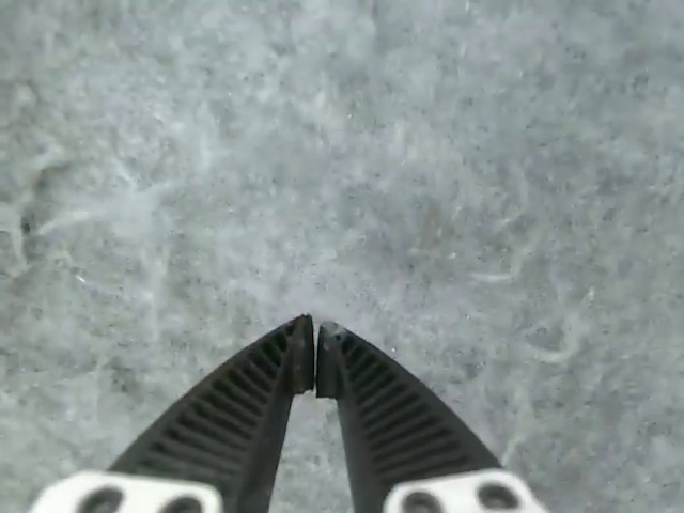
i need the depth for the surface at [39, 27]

15.2 cm from the camera.

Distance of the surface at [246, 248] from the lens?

16.6 cm or so.

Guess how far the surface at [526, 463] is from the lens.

18.6 cm.

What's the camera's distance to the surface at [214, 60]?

I'd say 15.7 cm.

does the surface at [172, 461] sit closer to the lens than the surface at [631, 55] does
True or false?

true

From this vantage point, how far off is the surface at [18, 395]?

That's 17.0 cm.

